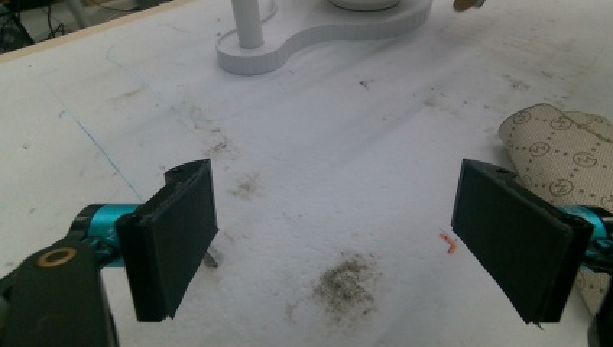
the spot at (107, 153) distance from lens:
7.7 in
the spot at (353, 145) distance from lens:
7.7 in
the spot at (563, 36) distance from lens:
11.4 in
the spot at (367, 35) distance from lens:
11.2 in
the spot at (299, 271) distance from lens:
5.6 in
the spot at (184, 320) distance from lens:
5.0 in
